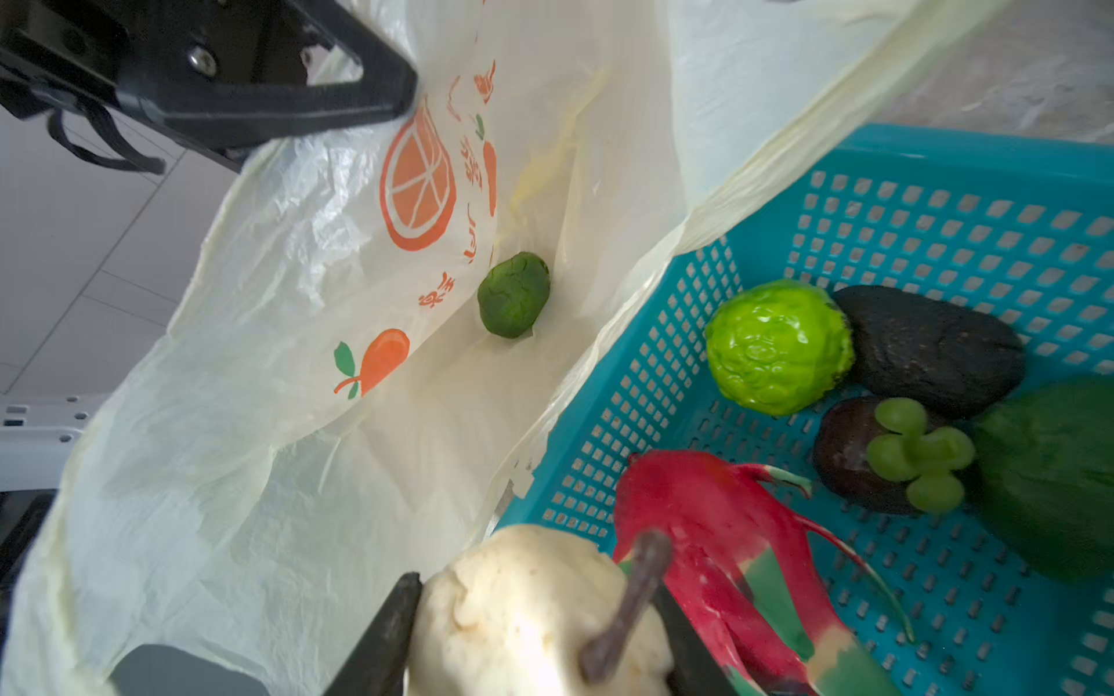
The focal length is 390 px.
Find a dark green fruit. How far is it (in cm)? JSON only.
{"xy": [512, 296], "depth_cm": 34.6}
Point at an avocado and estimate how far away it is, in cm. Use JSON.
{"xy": [937, 354], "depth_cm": 20.0}
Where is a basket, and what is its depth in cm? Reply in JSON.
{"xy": [972, 221], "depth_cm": 18.9}
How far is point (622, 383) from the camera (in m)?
0.223
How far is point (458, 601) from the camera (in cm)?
7.4
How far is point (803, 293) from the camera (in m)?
0.213
